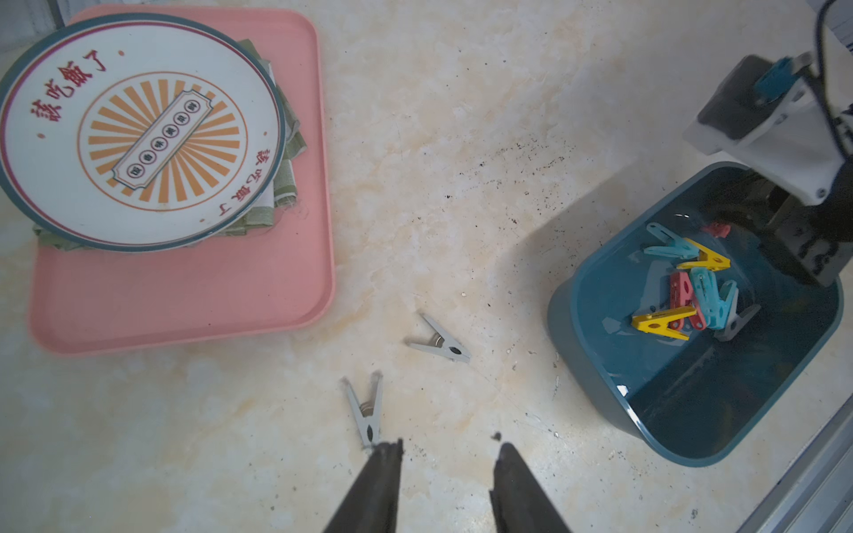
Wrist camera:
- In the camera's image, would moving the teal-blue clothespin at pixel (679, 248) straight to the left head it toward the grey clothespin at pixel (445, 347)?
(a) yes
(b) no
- a
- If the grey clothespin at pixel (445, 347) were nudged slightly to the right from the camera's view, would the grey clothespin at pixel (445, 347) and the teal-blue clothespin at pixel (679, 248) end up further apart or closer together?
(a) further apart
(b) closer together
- b
